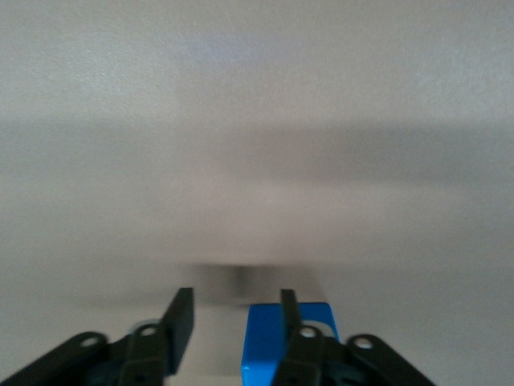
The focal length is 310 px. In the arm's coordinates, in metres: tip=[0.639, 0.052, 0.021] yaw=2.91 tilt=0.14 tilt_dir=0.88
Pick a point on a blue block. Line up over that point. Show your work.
Blue block: at (265, 339)
Spot straight below the gripper: (243, 283)
Offset right in the image ~ 0.014 m
Offset up in the image ~ -0.017 m
Image right, in the arm's axes = (cos(yaw), sin(yaw)) = (cos(2.91), sin(2.91)) = (-0.973, 0.230)
Image up, in the arm's axes = (-sin(yaw), cos(yaw)) = (-0.230, -0.973)
Move = offset right * image right + offset up * image up = 0.014 * (-0.973, 0.230) + (-0.017) * (-0.230, -0.973) = (-0.010, 0.020) m
Target = tip + move = (0.639, 0.052) + (-0.010, 0.020) = (0.629, 0.072) m
Length of the move = sqrt((-0.010)**2 + 0.020**2) = 0.022 m
Lined up before moving (within 0.02 m)? 0.022 >= 0.02, so no
